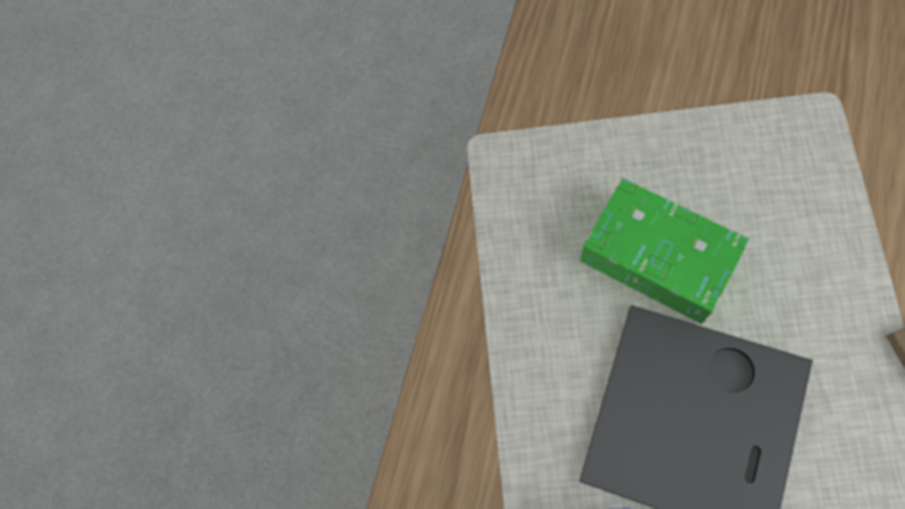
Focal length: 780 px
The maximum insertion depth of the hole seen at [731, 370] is 1.1 cm.
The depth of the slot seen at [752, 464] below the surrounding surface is 1.0 cm.
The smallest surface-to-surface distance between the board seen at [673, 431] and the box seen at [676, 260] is 0.5 cm.
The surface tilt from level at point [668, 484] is 0°.
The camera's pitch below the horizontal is 71°.
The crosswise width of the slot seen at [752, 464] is 1.0 cm.
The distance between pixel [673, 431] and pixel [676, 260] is 16.4 cm.
